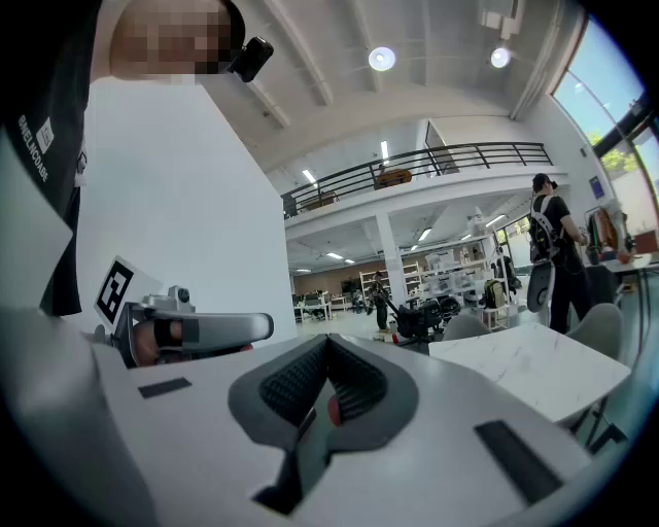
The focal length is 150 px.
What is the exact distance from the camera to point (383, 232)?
275.1 cm

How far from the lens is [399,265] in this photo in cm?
256.2

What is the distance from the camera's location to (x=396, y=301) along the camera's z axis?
97.88 inches

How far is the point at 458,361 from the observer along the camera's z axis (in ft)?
1.67

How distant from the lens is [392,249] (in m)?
2.64
